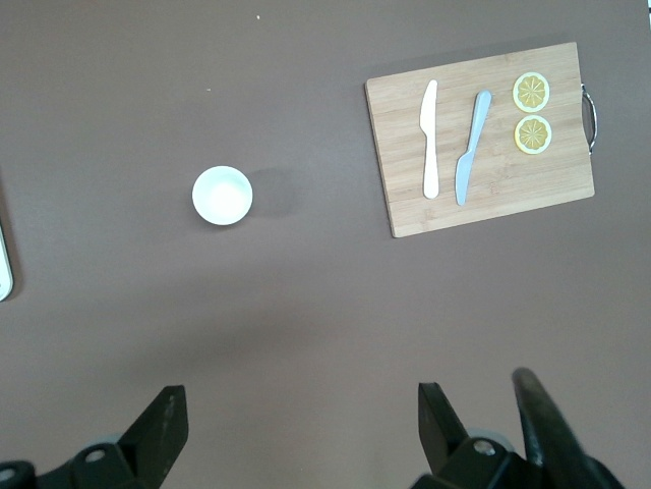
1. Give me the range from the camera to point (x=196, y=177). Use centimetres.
approx. 58.1 cm
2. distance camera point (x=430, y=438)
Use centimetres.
approx. 13.2 cm
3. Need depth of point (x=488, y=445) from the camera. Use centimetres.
approx. 10.2 cm
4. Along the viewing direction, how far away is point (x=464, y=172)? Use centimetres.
approx. 59.3 cm
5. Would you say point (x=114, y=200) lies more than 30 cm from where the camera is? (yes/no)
yes
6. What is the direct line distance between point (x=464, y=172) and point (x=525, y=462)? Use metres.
approx. 0.540 m
